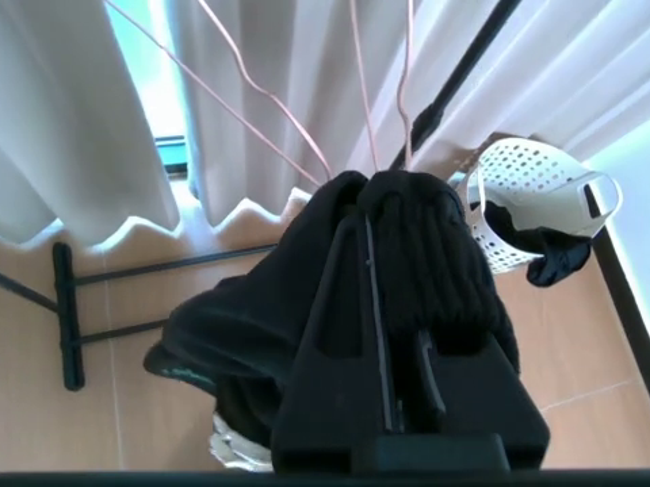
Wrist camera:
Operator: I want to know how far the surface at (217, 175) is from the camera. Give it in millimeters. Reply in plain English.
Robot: The z-distance from the camera to the surface at (217, 175) is 1093 mm.
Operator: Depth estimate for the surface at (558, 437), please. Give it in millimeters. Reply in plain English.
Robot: The surface at (558, 437) is at a depth of 1318 mm.
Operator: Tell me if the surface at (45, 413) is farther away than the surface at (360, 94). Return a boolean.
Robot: True
